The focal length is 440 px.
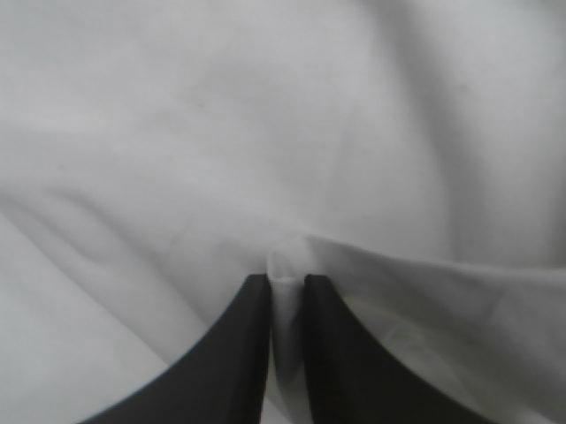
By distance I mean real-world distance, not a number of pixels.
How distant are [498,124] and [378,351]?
0.205 feet

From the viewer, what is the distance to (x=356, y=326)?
9.1 cm

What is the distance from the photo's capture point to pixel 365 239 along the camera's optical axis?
12.8 cm

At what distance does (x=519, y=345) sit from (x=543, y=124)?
0.182 feet

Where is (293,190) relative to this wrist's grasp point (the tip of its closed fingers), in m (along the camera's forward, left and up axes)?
(0.010, -0.002, 0.033)

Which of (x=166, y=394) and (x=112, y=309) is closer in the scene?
(x=166, y=394)

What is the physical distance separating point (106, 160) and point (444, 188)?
112 millimetres

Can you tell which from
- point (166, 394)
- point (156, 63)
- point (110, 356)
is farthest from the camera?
point (110, 356)

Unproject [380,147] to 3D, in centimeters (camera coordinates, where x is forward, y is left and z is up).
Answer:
(11.9, -2.7, 1.2)

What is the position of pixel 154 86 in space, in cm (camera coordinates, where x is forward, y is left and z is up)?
(14.1, 4.1, 3.4)

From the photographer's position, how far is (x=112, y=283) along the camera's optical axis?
6.55 inches

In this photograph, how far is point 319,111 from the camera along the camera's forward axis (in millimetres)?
123

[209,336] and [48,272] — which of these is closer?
[209,336]

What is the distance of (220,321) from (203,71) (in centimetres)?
7.7

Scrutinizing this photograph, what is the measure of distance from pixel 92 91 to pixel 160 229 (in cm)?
5.3

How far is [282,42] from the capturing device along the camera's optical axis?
121mm

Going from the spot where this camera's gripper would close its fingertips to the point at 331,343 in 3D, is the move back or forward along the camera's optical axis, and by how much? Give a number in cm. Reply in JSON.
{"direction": "back", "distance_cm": 3.8}

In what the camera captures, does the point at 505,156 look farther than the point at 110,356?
No

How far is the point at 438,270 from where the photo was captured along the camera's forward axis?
0.118m

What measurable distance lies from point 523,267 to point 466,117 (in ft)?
0.135

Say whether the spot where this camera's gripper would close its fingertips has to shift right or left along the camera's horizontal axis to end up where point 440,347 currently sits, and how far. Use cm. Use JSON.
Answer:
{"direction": "right", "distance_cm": 4.4}

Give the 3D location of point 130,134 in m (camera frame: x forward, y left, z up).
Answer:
(0.150, 0.052, 0.019)

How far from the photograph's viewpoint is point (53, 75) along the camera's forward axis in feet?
0.510

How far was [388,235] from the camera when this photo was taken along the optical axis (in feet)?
0.410

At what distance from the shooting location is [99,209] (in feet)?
0.520

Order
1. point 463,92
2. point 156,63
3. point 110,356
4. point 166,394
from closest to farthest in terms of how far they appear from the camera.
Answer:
point 166,394 → point 463,92 → point 156,63 → point 110,356

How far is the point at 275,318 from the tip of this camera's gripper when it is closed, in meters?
0.005
